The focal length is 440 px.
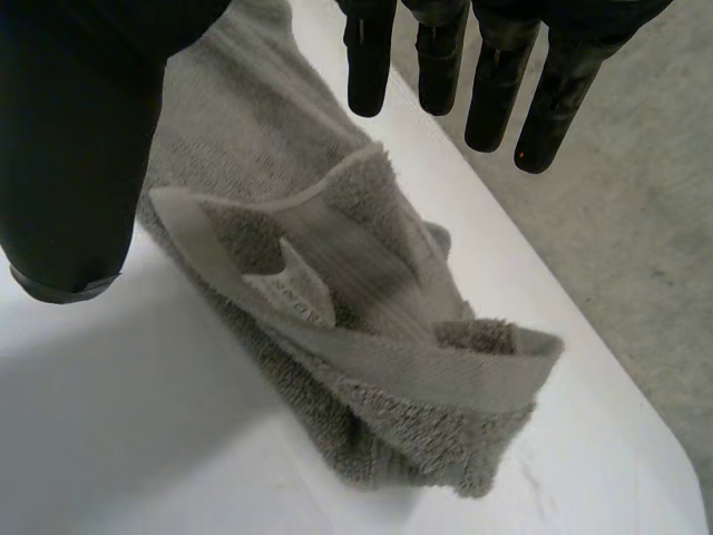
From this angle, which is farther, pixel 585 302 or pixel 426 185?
pixel 585 302

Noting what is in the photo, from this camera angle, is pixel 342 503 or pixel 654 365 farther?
pixel 654 365

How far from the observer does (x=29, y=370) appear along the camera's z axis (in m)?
0.143

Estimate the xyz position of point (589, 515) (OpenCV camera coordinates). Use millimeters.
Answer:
(175, 186, 321)

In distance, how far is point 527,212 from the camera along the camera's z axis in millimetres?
632

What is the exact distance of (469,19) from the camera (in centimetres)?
61.7

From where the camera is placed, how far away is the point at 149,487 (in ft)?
0.485

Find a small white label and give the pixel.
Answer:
[292,292]

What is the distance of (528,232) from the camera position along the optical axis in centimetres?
63.6

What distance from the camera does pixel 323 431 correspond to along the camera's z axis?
0.662 ft

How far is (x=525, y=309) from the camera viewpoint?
469 millimetres

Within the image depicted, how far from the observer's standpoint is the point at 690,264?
54.1 centimetres

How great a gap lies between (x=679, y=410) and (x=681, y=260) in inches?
8.09

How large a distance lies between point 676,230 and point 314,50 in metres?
0.488

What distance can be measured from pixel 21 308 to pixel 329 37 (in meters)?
0.499

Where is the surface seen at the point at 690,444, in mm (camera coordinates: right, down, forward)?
(451, 241, 582)

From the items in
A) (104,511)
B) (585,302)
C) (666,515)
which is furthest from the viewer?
(585,302)

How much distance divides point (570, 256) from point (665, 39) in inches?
11.02
